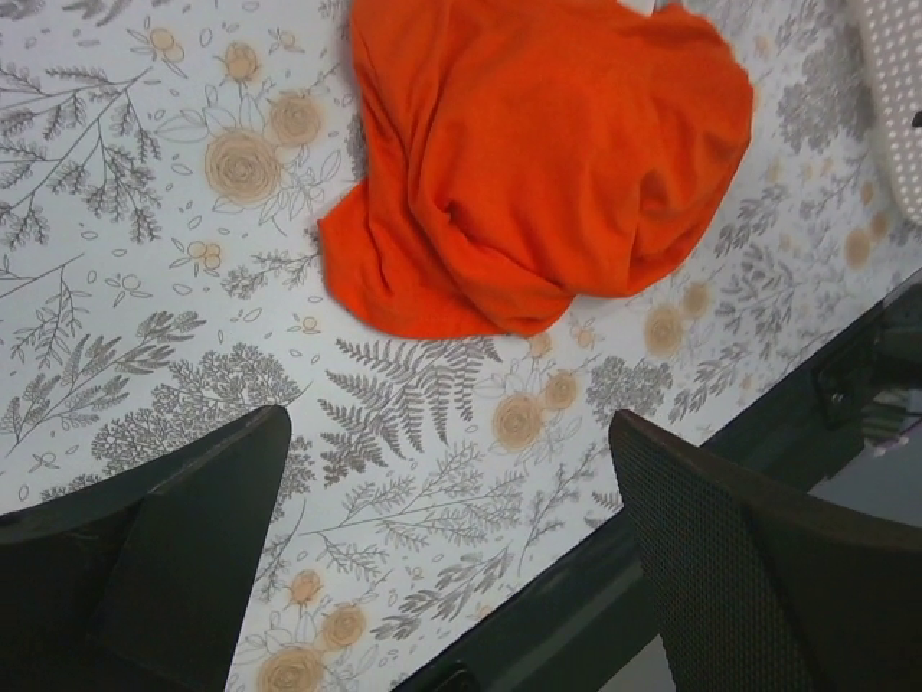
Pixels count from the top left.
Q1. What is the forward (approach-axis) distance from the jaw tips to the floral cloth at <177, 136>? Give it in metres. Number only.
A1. 0.192

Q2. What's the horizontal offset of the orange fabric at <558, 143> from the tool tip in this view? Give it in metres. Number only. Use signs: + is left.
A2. -0.063

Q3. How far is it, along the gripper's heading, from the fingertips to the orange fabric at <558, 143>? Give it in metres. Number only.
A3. 0.222

